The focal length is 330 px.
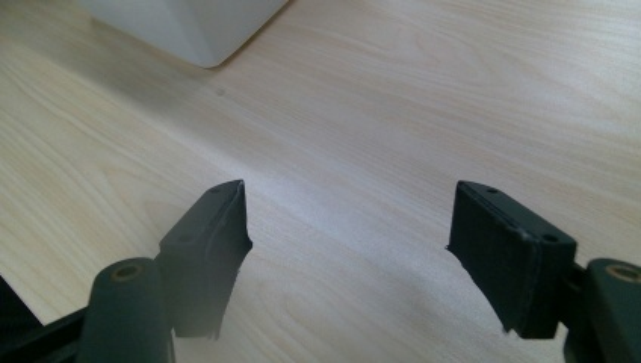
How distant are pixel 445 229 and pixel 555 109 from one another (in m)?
0.096

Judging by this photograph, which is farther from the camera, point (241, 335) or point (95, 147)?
point (95, 147)

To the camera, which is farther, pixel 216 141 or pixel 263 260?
pixel 216 141

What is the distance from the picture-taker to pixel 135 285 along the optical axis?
0.061 m

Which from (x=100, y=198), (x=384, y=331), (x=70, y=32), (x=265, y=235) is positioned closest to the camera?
(x=384, y=331)

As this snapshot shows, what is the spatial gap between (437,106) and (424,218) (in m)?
0.069

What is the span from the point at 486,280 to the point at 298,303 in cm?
8.6

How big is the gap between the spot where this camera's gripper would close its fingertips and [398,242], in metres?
0.055

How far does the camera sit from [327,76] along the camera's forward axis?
0.208m

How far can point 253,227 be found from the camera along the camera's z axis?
16.6cm

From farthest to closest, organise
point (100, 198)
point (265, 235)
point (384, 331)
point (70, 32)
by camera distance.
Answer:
point (70, 32) > point (100, 198) > point (265, 235) > point (384, 331)

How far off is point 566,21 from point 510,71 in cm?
5.7

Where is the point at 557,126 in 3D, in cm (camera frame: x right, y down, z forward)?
(12.6, -2.9, 17.3)

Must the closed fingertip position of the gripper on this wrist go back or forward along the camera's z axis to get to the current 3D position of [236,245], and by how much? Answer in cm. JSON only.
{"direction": "back", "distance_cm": 2.1}

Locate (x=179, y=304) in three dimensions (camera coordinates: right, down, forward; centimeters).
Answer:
(-3.0, 2.6, 7.0)

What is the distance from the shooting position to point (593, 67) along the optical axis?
187mm

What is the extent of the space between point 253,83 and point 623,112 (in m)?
0.208

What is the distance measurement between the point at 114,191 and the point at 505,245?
0.635 ft

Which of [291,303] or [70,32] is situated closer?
[291,303]

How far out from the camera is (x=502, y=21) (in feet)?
0.696

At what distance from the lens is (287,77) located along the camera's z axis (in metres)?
0.211

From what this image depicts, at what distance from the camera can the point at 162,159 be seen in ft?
0.628

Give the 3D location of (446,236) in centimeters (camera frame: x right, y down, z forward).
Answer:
(5.9, 2.6, 15.3)

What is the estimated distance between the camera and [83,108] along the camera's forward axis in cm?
21.9

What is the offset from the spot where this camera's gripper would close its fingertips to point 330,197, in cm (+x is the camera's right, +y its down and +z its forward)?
(-0.4, 0.2, 5.6)

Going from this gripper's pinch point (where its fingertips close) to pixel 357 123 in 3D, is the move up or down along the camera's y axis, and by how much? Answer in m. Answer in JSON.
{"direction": "up", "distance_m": 0.040}

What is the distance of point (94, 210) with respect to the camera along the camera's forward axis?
0.591ft
